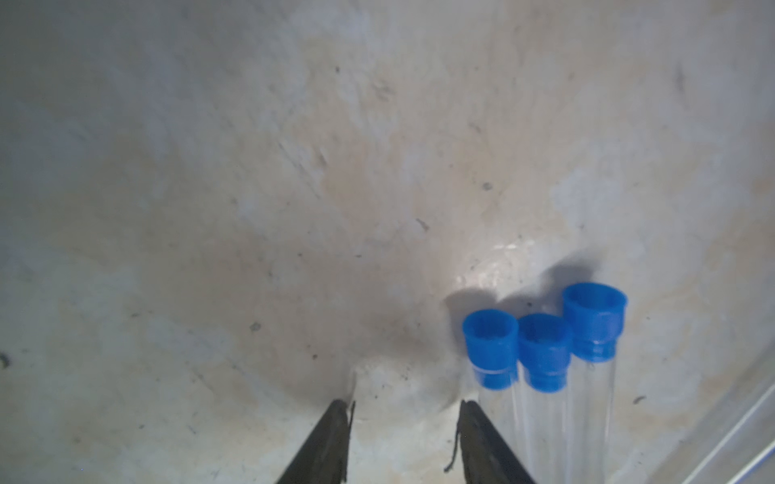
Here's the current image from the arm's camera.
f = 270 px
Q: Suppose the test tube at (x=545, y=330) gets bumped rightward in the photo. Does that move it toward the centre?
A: no
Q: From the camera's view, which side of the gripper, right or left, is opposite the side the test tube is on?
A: left
